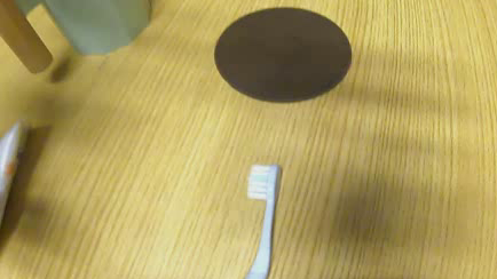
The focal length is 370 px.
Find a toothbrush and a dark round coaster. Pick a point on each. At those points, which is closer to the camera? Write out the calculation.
Toothbrush: at (266, 173), depth ≈ 20.2 cm
Dark round coaster: at (281, 53), depth ≈ 24.2 cm
Depths: 20.2 < 24.2
Closer to the camera: toothbrush
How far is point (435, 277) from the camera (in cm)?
16.4
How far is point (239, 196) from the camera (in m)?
0.198
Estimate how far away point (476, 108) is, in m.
0.208
